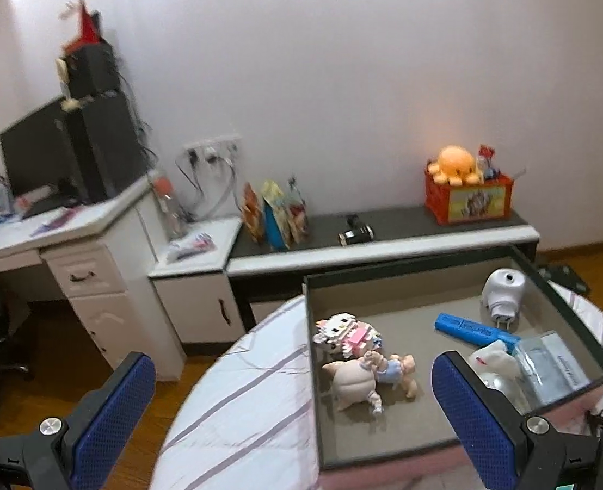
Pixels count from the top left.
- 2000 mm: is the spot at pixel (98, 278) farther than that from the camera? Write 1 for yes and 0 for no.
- 0
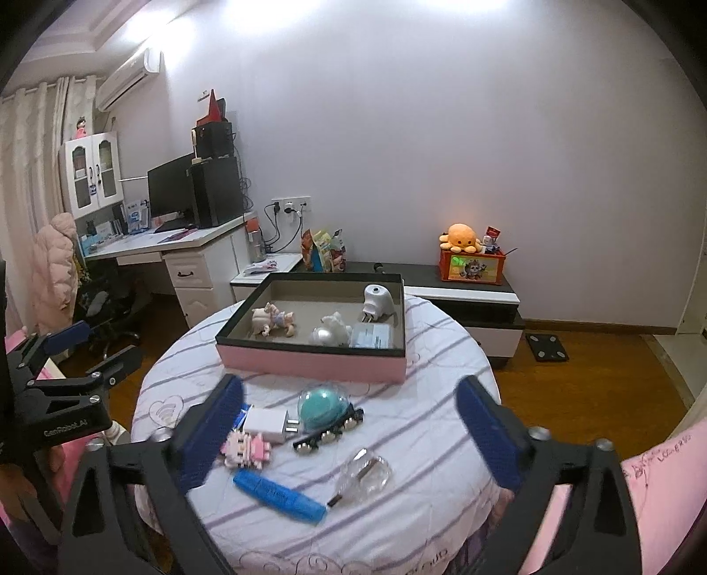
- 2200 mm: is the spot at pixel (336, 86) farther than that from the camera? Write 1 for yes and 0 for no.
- 0
